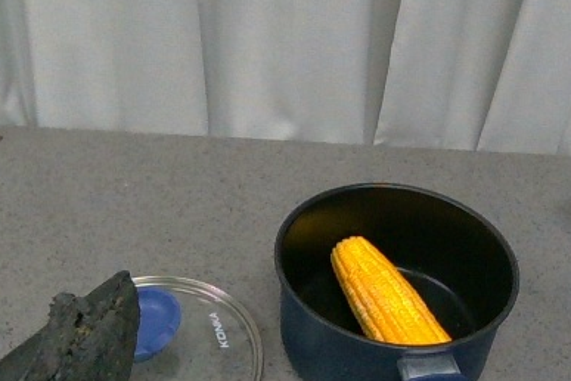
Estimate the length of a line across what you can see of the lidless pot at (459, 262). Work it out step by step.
Actual size ≈ 13.0 cm
Edges: (297, 371), (488, 353)
Size in pixels = √((488 - 297)² + (371 - 353)²) = 192 px
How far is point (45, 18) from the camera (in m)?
0.630
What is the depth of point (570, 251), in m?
0.567
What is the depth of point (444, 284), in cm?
49.3
